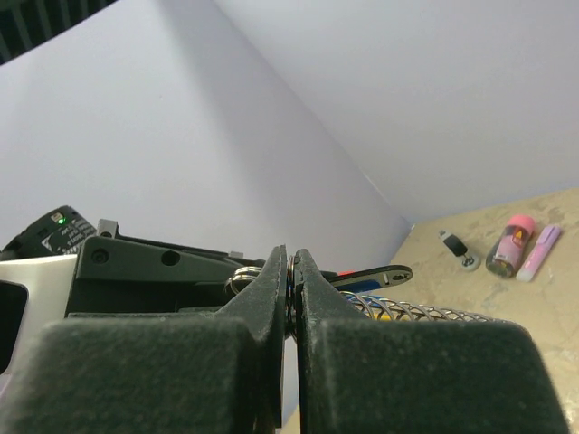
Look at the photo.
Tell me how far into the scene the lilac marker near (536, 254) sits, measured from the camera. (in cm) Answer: about 58 cm
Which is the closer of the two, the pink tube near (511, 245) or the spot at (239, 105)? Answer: the pink tube near (511, 245)
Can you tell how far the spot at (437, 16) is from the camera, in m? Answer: about 0.61 m
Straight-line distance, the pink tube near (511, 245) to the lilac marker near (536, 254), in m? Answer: about 0.04 m
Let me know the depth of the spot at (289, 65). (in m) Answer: about 0.91 m
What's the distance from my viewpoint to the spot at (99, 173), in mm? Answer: about 719 mm
